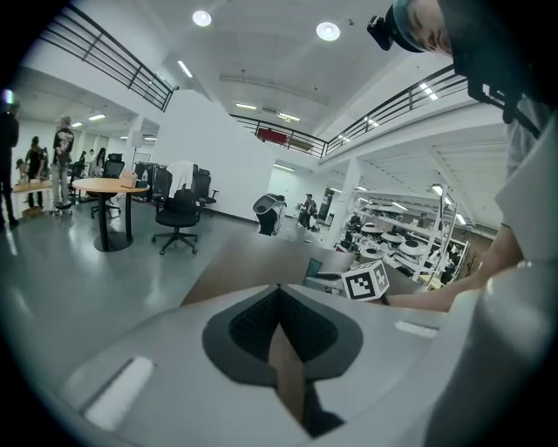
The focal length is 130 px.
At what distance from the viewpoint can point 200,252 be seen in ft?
5.527

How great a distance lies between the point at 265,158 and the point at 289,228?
2.357 meters

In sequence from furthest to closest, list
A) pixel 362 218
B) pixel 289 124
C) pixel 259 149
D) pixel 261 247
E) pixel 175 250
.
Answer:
pixel 289 124
pixel 259 149
pixel 362 218
pixel 175 250
pixel 261 247

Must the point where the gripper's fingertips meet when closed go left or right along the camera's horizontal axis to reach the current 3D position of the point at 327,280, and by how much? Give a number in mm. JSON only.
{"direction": "right", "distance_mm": 124}

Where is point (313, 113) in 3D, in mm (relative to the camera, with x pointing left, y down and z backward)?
(-1911, -5746, -5817)

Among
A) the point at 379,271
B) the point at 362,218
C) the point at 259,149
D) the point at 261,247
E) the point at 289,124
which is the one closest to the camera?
the point at 379,271

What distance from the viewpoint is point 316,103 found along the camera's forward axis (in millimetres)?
4950

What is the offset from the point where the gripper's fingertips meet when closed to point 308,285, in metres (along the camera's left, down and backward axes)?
(-0.073, 0.117, -0.215)

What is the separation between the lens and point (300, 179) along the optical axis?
19.052ft

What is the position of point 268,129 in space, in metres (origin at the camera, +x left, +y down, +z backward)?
(0.396, -3.723, -4.752)

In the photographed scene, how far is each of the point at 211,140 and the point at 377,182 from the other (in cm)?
571.4

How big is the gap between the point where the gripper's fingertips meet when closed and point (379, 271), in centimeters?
25.7

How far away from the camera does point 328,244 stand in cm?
311.9

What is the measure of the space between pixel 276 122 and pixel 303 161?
442.5 centimetres

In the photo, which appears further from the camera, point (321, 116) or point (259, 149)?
point (321, 116)

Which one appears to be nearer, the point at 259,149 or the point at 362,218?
the point at 362,218

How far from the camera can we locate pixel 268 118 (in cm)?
682.4

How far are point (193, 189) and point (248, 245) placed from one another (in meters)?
1.675

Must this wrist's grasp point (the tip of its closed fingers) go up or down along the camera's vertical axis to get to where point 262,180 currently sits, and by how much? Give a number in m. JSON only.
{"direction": "up", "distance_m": 1.185}

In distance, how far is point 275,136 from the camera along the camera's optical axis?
471.6 centimetres

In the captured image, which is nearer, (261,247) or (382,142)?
(261,247)

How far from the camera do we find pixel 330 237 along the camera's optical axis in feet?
10.112

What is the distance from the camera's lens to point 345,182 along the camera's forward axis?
2.886 m

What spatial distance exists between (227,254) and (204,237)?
2051mm

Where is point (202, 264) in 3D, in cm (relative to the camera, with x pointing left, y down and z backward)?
(94.4, 54.5, -148.7)

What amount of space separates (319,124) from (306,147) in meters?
2.803

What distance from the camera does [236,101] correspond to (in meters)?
5.757
